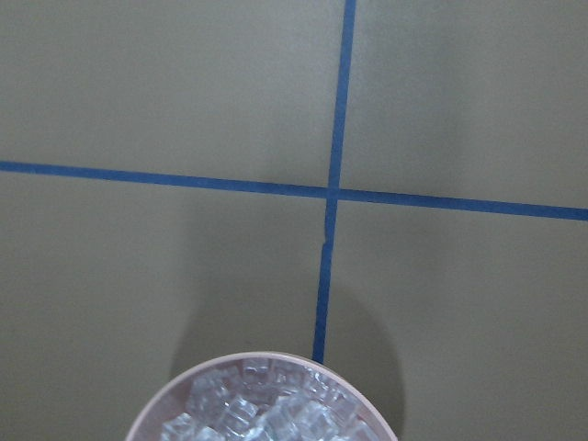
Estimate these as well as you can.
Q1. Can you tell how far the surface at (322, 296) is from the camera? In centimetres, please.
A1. About 37.6 cm.

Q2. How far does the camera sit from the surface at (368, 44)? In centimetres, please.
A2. It's roughly 39.0 cm from the lens.

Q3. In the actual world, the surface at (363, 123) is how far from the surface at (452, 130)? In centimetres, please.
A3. Roughly 7.8 cm.

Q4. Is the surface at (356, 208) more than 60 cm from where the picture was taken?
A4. No

